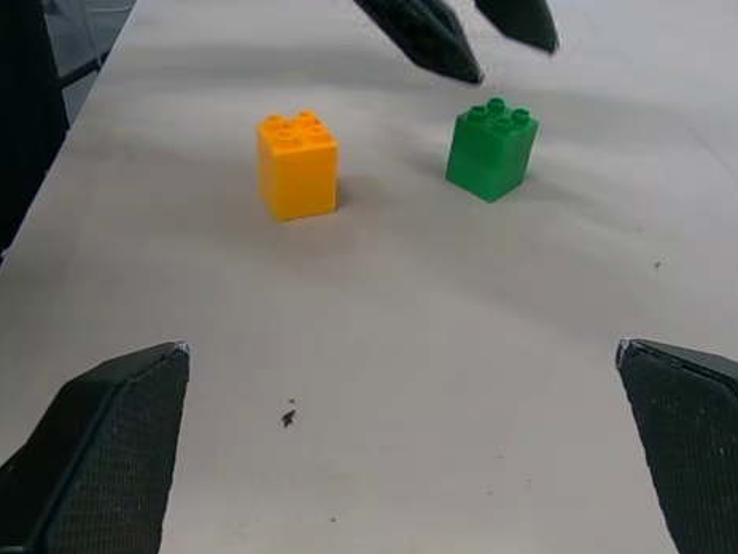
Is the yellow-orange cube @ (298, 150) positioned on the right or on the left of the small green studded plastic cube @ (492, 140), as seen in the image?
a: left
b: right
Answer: a
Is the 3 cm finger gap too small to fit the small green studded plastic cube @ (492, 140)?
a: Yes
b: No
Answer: a
